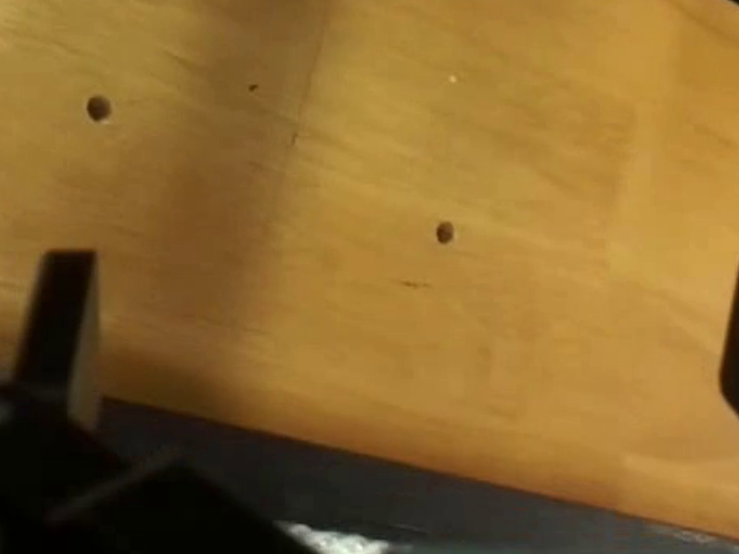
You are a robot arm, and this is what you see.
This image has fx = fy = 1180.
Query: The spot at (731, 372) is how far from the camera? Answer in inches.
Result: 6.8 inches
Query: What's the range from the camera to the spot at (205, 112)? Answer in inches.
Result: 17.3 inches
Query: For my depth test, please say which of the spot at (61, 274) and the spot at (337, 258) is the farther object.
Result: the spot at (337, 258)
